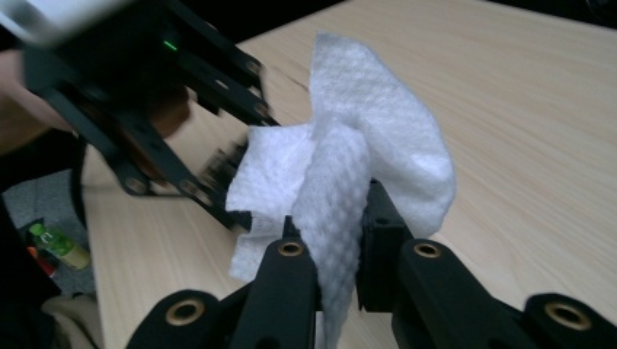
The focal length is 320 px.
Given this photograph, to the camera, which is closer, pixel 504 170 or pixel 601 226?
pixel 601 226

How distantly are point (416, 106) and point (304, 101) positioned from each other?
11.14 inches

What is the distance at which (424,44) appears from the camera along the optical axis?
419 mm

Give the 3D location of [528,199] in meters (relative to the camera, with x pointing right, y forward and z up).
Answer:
(0.165, 0.234, -0.019)

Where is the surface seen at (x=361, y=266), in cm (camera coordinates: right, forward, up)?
(1.4, 8.0, -2.3)

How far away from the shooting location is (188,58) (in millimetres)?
152

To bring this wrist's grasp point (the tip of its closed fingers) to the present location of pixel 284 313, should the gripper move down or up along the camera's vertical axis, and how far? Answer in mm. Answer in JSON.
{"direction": "down", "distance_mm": 16}

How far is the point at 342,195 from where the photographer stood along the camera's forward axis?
0.080 meters

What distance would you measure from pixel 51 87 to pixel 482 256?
9.95 inches

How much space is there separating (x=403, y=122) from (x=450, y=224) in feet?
0.535

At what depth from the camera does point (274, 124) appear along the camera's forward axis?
0.166m

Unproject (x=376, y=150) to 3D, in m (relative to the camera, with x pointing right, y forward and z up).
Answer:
(0.021, 0.096, 0.007)

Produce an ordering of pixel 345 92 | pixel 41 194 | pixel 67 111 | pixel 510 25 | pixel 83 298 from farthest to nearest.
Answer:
pixel 41 194 > pixel 510 25 > pixel 83 298 > pixel 67 111 > pixel 345 92

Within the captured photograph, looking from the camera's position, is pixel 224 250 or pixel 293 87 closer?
pixel 224 250

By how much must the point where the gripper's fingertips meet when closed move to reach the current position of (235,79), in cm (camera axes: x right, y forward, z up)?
(-4.8, 5.7, 5.8)

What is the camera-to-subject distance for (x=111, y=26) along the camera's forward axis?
4.99 inches

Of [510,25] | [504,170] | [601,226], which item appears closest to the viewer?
[601,226]

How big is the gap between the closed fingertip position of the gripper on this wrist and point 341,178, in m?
0.032

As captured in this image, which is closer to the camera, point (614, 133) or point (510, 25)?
point (614, 133)

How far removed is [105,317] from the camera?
0.717ft

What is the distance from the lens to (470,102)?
1.055 ft

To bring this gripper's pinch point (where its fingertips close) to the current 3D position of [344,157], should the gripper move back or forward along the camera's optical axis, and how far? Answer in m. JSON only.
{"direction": "back", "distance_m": 0.029}

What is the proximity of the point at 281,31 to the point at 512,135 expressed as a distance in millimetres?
385

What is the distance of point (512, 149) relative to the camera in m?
0.270

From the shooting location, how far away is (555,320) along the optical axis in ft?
0.164

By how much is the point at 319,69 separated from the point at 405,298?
0.246 feet

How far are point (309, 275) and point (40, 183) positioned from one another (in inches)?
66.84
